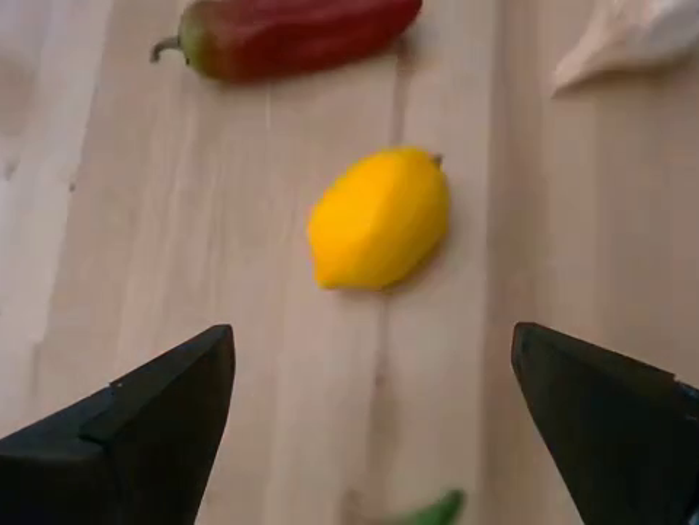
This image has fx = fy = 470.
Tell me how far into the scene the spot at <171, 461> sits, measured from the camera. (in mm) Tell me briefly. The spot at <171, 461> sits about 71mm away.
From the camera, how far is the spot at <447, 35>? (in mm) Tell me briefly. Roughly 249mm.
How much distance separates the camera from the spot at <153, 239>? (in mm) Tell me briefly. 256mm.
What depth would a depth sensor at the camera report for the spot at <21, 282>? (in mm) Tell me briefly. Approximately 267mm.
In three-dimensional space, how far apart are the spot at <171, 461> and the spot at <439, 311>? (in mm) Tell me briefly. Around 165mm, point to point.
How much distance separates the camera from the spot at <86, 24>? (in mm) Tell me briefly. Maybe 299mm.
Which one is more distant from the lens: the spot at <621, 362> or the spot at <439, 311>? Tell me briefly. Looks like the spot at <439, 311>.
